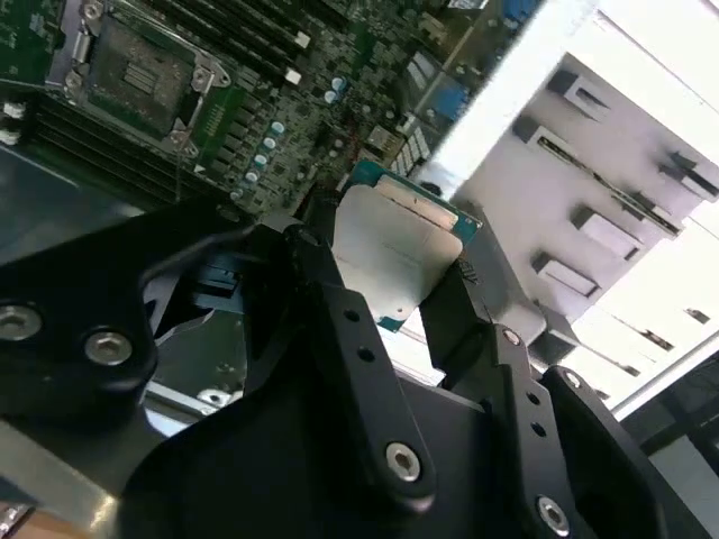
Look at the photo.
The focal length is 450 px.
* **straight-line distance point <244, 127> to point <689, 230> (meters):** 0.360
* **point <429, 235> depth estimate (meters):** 0.144
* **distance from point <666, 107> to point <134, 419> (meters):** 0.376
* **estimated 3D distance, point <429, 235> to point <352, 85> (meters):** 0.185
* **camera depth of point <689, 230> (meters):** 0.361
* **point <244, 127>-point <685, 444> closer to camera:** point <244, 127>
